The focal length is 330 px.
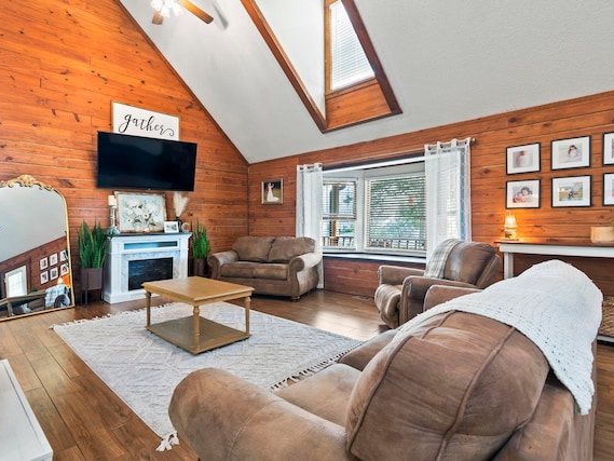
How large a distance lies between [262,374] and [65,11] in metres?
5.29

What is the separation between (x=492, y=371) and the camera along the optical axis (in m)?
0.55

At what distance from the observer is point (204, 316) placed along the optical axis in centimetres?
376

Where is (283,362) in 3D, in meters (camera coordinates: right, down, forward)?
(-0.18, 1.01, 2.57)

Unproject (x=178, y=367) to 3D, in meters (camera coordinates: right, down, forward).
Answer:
(-0.94, 1.00, 2.43)

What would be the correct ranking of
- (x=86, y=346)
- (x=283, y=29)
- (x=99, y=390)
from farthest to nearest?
(x=283, y=29)
(x=86, y=346)
(x=99, y=390)

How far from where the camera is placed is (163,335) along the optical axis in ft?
9.62

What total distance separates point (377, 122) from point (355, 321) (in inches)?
102

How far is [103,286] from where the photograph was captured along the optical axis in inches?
179

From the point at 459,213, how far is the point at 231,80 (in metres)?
3.81

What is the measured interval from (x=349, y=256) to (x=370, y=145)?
170 centimetres

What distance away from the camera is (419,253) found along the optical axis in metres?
5.35

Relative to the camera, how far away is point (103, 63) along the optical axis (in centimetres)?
470

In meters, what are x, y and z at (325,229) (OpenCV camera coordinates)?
(0.33, -0.02, 6.04)

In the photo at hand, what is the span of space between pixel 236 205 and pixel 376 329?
13.0 ft

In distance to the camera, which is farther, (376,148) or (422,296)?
(376,148)

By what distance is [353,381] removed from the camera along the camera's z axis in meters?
1.36

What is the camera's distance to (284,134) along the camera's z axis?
18.0 feet

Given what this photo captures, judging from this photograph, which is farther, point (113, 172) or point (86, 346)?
point (113, 172)

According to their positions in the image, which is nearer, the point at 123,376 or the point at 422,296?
the point at 123,376

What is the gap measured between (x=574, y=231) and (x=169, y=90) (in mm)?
5779

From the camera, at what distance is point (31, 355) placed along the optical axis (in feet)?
8.69

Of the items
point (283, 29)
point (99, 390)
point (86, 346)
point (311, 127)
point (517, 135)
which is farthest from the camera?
point (311, 127)
